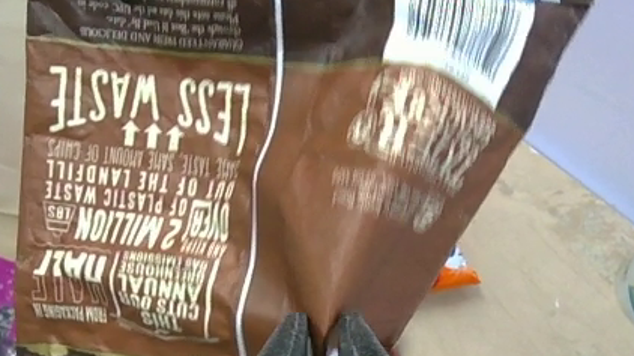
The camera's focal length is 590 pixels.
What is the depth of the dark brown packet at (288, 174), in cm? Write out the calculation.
True size ≈ 14.2 cm
Opposite edges: (23, 163), (493, 183)
Size in the image = √((493 − 23)² + (183 − 163)²) = 470 px
Distance = focal length × true size ÷ size in the image = 590 × 14.2 ÷ 470 = 17.8 cm
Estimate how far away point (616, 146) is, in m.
0.602
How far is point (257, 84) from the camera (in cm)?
17.0
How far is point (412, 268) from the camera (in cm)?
15.8
